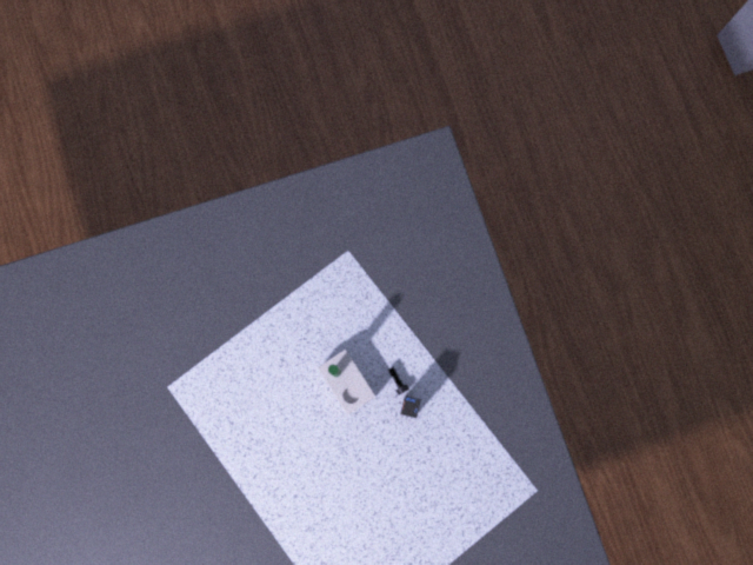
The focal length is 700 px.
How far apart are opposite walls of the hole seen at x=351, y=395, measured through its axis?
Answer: Roughly 2 cm.
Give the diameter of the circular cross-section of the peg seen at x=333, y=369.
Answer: Roughly 1 cm.
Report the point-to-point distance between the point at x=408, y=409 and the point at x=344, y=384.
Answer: Roughly 8 cm.
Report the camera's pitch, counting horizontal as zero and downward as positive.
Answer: Roughly 80°.
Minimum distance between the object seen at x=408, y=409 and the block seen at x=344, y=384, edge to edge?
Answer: Roughly 3 cm.
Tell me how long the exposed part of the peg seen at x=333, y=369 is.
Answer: Roughly 6 cm.
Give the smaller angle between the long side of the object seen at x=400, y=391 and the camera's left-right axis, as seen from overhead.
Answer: Roughly 61°.
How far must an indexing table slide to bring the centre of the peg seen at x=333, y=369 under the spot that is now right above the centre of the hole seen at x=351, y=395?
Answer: Roughly 3 cm.
